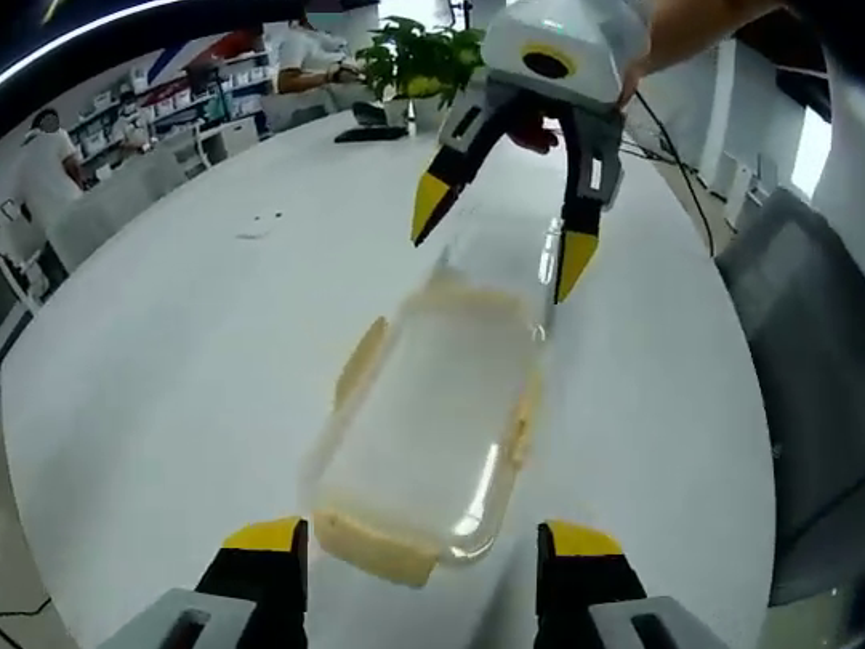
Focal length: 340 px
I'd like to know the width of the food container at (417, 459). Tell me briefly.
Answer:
0.119 m or so.
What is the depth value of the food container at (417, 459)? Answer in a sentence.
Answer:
The depth is 0.184 m.
